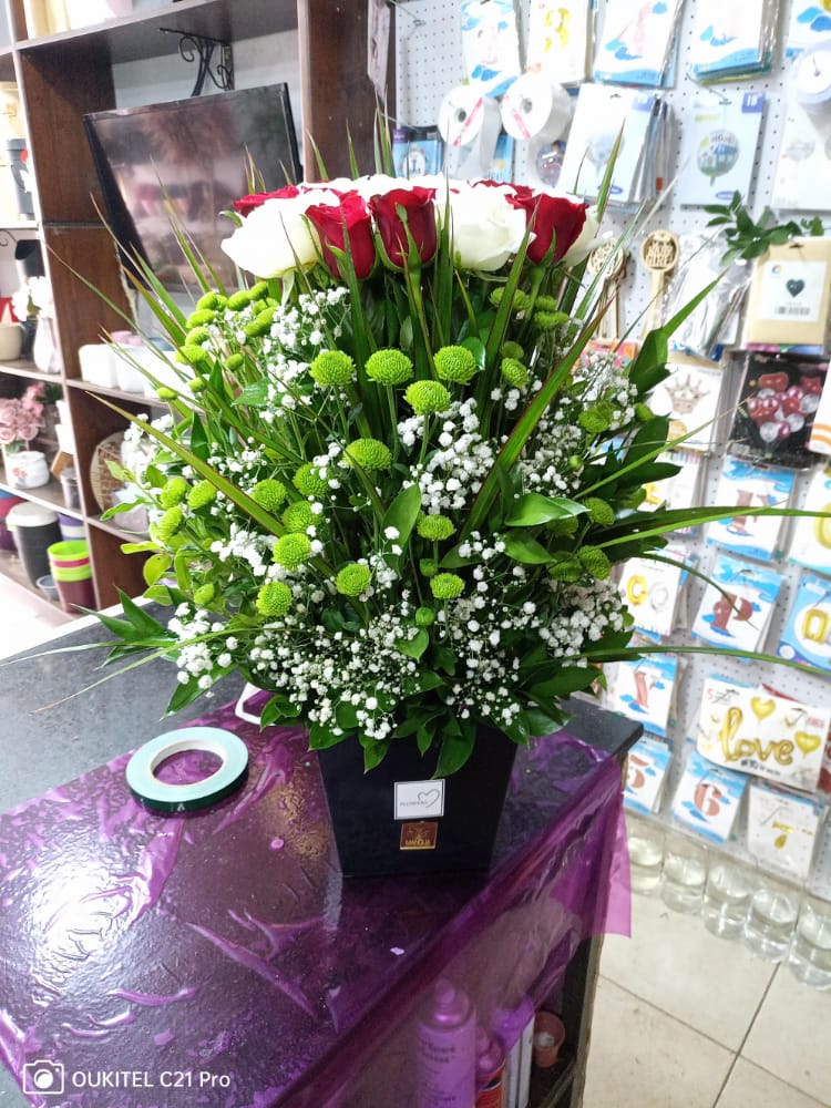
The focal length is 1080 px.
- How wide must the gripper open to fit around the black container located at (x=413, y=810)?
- 14.1 centimeters
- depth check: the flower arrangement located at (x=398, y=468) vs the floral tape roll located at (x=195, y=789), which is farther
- the floral tape roll
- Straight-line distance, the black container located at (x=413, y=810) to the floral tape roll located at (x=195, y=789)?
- 22.3 centimeters
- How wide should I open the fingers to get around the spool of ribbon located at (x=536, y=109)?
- 10.2 centimeters
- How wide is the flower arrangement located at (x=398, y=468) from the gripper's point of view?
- 44.0 centimeters
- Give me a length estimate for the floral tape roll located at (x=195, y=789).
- 11.3 centimeters
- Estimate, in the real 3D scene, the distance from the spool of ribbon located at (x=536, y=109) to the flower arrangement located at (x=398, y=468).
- 96.7 centimeters
